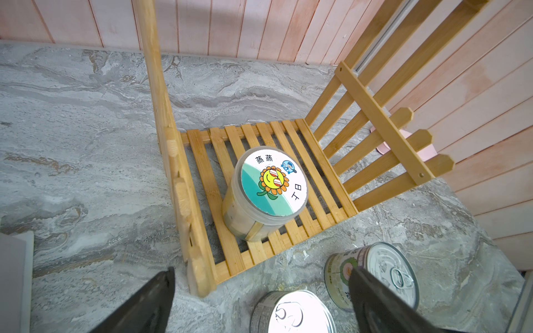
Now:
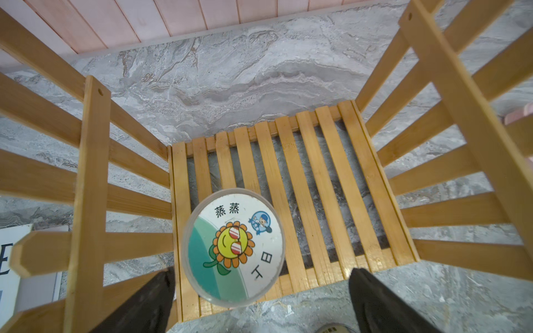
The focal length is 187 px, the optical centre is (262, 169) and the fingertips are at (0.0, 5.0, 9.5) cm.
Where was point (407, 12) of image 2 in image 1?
[339, 67]
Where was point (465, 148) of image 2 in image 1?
[375, 132]
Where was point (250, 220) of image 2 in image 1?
[281, 165]
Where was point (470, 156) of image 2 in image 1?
[378, 135]
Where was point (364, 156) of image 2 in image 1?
[316, 152]
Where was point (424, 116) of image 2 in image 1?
[351, 121]
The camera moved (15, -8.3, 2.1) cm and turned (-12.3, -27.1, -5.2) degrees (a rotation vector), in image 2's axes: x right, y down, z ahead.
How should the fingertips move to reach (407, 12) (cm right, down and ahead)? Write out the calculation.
In image 1: (339, 67)
Lens distortion: small
Without the rotation = (339, 67) rotated by (12.3, 27.1, 5.2) degrees = (543, -50)
Disparity in x = 543 − 407 = 136 px
Pixels from centre = 543 − 262 = 281 px
Depth = (focal length × move right − pixels from centre × move ahead) / disparity = (187 × 15 − 281 × 2.1) / 136 = (2805 − 590.1) / 136 = 2214.9 / 136 = 16.3 cm
Right of the camera ≈ 12.7 cm
Down from the camera ≈ -12.9 cm
Offset = (right, down, depth) − fingertips = (12.7, -12.9, 16.3) − (0.0, 5.0, 9.5) = (12.7, -17.9, 6.8) cm
Between the fingers? no
